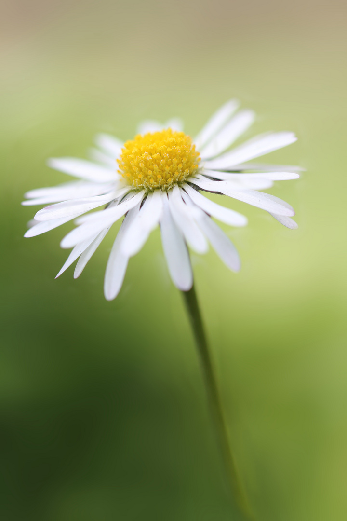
What depth does the camera see the disc floret at? Tell me briefly.
1.9 in, roughly.

Depth reading at the curved petal near [175, 250]? Tell me briefly.
Roughly 1.6 in.

Distance, the curved petal near [175, 250] to the disc floret near [158, 160]? Tell me briefly.
Just about 0.4 in.

